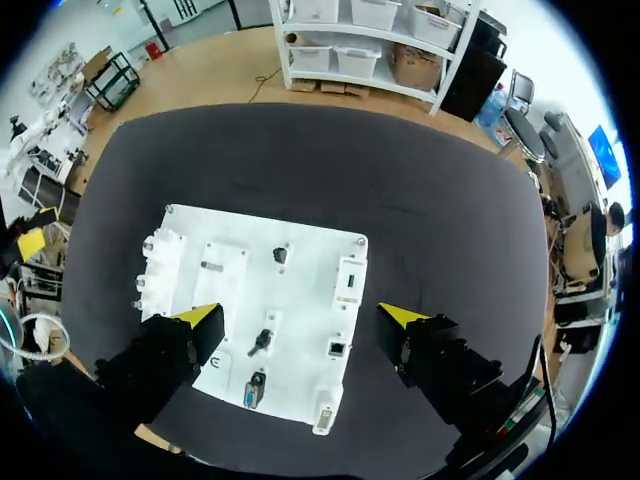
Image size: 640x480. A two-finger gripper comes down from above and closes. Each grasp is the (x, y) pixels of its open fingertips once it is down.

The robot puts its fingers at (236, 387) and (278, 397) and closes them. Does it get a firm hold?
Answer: Yes

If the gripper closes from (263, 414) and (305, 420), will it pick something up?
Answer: No

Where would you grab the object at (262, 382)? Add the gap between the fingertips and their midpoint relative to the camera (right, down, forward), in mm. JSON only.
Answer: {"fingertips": [[242, 381], [274, 390]], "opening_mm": 38, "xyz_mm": [-57, 174, 191]}

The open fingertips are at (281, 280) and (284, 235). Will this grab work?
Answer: Yes

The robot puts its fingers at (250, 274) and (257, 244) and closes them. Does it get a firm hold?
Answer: No

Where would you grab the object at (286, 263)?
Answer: [[267, 257], [299, 257]]

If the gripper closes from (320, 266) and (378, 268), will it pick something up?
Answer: Yes

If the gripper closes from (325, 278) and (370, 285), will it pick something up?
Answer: Yes

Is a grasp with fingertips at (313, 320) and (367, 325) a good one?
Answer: No

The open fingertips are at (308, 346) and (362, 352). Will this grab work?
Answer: Yes

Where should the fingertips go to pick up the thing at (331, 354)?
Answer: [[317, 345], [355, 346]]

